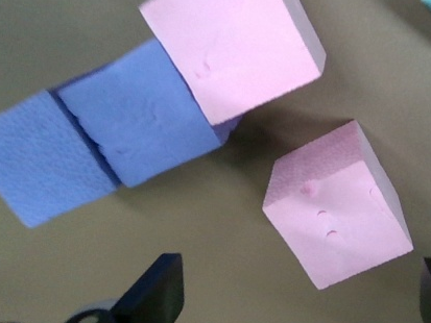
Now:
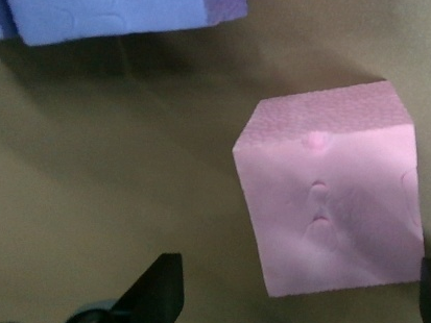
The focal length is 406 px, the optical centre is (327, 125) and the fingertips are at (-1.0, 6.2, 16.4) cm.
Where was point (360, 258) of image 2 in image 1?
[366, 249]
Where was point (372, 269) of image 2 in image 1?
[376, 254]
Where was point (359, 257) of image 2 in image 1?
[365, 249]
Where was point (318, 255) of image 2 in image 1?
[339, 255]
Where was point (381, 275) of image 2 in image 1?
[384, 255]
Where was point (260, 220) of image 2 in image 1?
[295, 245]
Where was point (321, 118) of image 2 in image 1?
[312, 168]
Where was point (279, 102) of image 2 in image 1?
[286, 160]
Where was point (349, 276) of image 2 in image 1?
[363, 262]
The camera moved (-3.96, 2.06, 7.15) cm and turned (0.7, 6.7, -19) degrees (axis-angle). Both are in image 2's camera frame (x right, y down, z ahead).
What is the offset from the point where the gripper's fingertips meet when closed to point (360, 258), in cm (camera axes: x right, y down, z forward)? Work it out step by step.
Same point in image 1: (366, 249)
Lens distortion: small
Corrected for the turn = (366, 249) rotated by (-0.7, -6.7, 19) degrees = (276, 253)
Shift in x = 276 - 360 = -84 px
Pixels from centre = 276 - 327 = -51 px
Depth = (focal length × move right - pixels from centre × move ahead) / shift = (406 × (-3.96) - (-51) × 7.15) / (-84) = (-1607.76 - (-364.65)) / (-84) = -1243.11 / (-84) = 14.8 cm
Right of the camera = (x - centre x) × depth / focal length = (360 - 327) × 14.8 / 406 = 1.2 cm
Down from the camera = (y - centre y) × depth / focal length = (258 - 125) × 14.8 / 406 = 4.8 cm
Offset = (right, down, depth) - fingertips = (1.2, 4.8, 14.8) - (-1.0, 6.2, 16.4) = (2.2, -1.4, -1.6) cm
Between the fingers? maybe
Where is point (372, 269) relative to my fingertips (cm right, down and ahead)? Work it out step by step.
Same point in image 1: (376, 254)
Lens distortion: small
Corrected for the turn = (376, 254) rotated by (-0.7, -6.7, 19) degrees = (284, 260)
Shift in x = 284 - 372 = -88 px
Pixels from centre = 284 - 327 = -43 px
Depth = (focal length × move right - pixels from centre × move ahead) / shift = (406 × (-3.96) - (-43) × 7.15) / (-88) = (-1607.76 - (-307.45)) / (-88) = -1300.31 / (-88) = 14.8 cm
Right of the camera = (x - centre x) × depth / focal length = (372 - 327) × 14.8 / 406 = 1.6 cm
Down from the camera = (y - centre y) × depth / focal length = (269 - 125) × 14.8 / 406 = 5.2 cm
Offset = (right, down, depth) - fingertips = (1.6, 5.2, 14.8) - (-1.0, 6.2, 16.4) = (2.6, -1.0, -1.6) cm
Between the fingers? maybe
